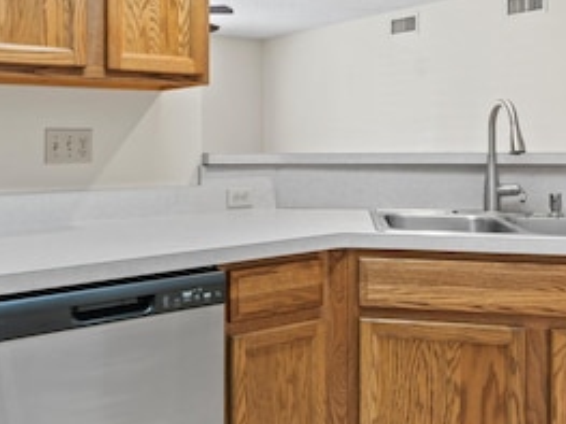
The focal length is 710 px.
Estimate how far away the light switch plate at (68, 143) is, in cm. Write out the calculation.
Endpoints: (43, 146), (93, 146)
Actual size ≈ 16.0 cm
Size in pixels = 93 - 43 = 50 px
Distance = focal length · actual size / size in pixels = 710 · 16.0 / 50 = 227.2 cm
